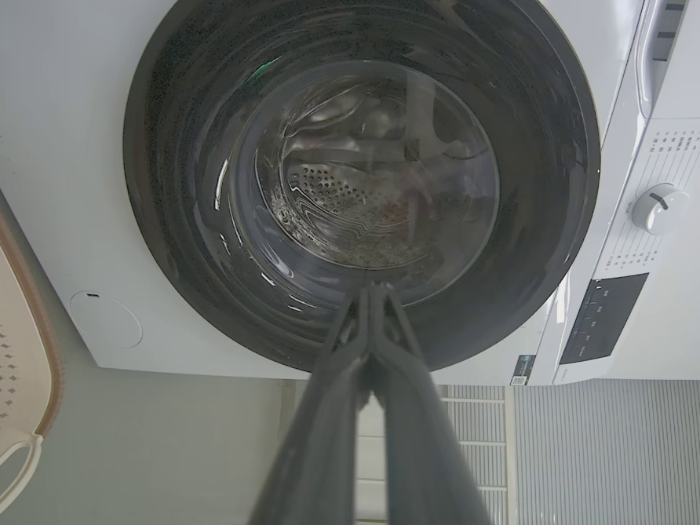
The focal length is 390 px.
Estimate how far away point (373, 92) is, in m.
0.41
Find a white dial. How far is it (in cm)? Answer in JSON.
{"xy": [664, 202], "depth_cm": 41.5}
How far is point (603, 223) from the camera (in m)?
0.45
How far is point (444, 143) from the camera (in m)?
0.43
